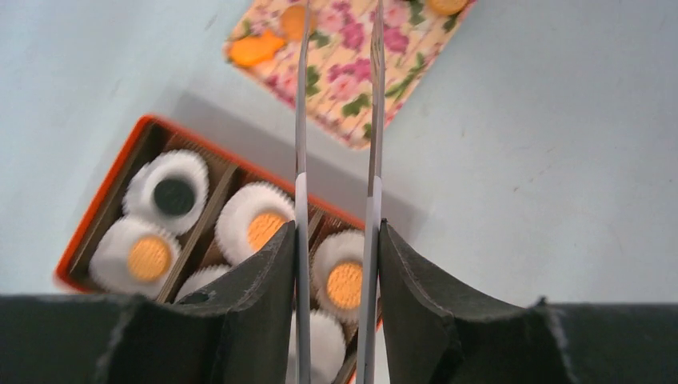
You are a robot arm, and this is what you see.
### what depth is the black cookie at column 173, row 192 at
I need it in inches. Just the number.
15.5

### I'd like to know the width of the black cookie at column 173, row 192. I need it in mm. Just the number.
48

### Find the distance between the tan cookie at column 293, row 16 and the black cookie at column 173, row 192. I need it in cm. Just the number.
24.7

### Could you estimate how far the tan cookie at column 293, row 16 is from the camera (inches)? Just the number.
15.8

